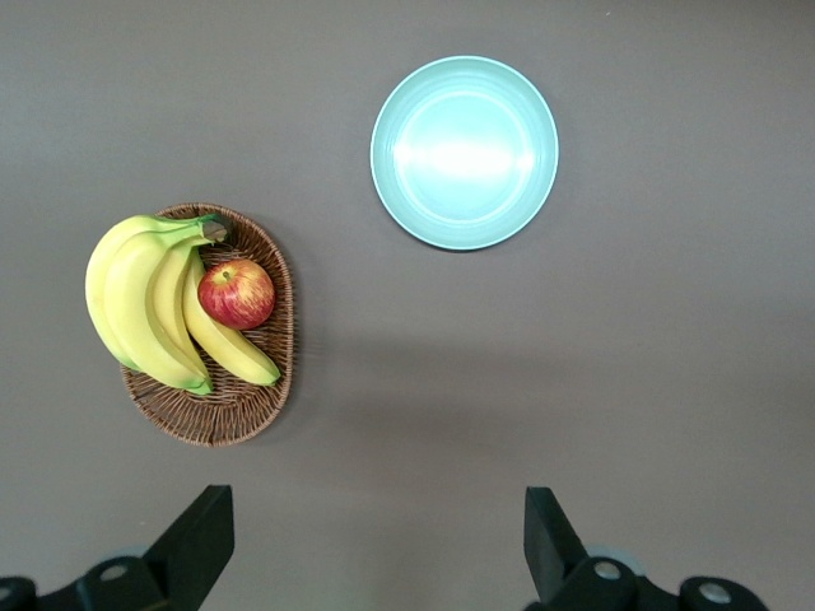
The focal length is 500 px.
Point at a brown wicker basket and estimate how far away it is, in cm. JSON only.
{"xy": [227, 416], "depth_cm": 59.1}
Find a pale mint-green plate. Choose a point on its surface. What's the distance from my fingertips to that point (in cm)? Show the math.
Where the fingertips would meet: at (380, 497), depth ≈ 16.4 cm
Pale mint-green plate: at (465, 134), depth ≈ 53.4 cm
Ahead = object depth - fingertip depth = 53.4 - 16.4 = 37.0 cm
Right of the fingertips ≈ 6.9 cm
Down from the fingertips ≈ -25.4 cm
Total distance = sqrt(ahead^2 + right^2 + down^2) = sqrt(37.0^2 + 6.9^2 + (-25.4)^2) = 45.4 cm
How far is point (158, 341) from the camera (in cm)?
49.0
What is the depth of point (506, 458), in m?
0.59
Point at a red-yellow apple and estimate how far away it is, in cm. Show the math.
Position in the image: (236, 289)
Edge pixels: (199, 294), (274, 294)
Size in pixels = 274 - 199 = 75 px
Actual size ≈ 7.7 cm
Distance from the camera = focal length * actual size / size in pixels = 500 * 7.7 / 75 = 51.3 cm
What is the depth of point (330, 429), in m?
0.60
